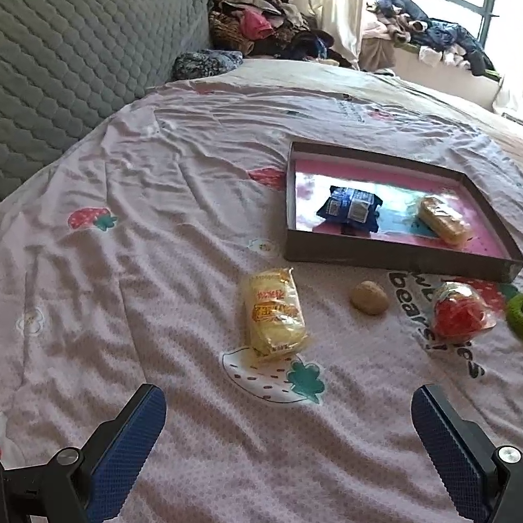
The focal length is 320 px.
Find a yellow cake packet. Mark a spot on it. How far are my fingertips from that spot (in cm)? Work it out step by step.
Where the fingertips would meet: at (291, 381), depth ≈ 13.1 cm
Yellow cake packet: at (273, 313), depth ≈ 24.9 cm
Ahead = object depth − fingertip depth = 24.9 − 13.1 = 11.8 cm
Right of the fingertips ≈ -1.3 cm
Down from the fingertips ≈ -2.2 cm
Total distance = √(ahead² + right² + down²) = √(11.8² + (-1.3)² + (-2.2)²) = 12.1 cm
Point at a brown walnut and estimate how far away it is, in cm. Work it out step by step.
Pixel: (369, 297)
Edge pixels: (354, 286), (385, 312)
Size in the image = √((385 − 354)² + (312 − 286)²) = 40 px
Physical size ≈ 3.7 cm
Distance from the camera = focal length × physical size / size in the image = 320 × 3.7 / 40 = 29.6 cm
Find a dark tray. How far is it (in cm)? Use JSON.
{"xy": [394, 257], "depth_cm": 33.3}
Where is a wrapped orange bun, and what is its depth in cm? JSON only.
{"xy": [444, 221], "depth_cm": 36.7}
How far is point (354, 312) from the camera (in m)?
0.30
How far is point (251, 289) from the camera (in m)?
0.27
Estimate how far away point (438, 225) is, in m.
0.38
